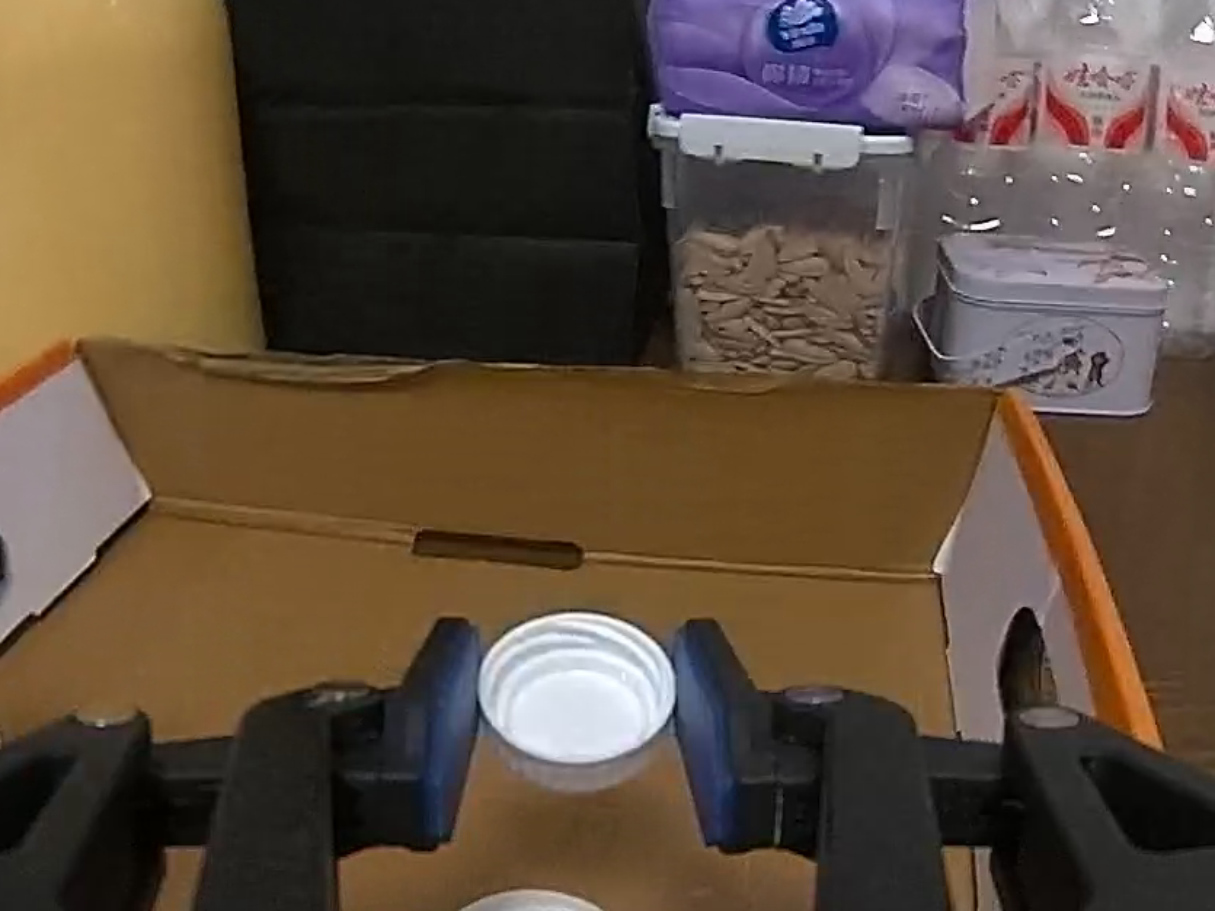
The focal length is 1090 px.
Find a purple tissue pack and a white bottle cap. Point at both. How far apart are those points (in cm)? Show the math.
Purple tissue pack: pixel (815, 40), depth: about 41.9 cm
White bottle cap: pixel (575, 702), depth: about 13.5 cm
Offset in the image plane: about 20.7 cm
Depth offset = 41.9 - 13.5 = 28.4 cm
Total distance = sqrt(offset in the image plane^2 + depth offset^2) = sqrt(20.7^2 + 28.4^2) = 35.1 cm
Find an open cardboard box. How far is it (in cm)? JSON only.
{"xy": [546, 491], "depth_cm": 35.9}
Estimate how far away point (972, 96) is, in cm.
41.4
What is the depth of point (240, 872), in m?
0.067
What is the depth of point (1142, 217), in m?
0.501
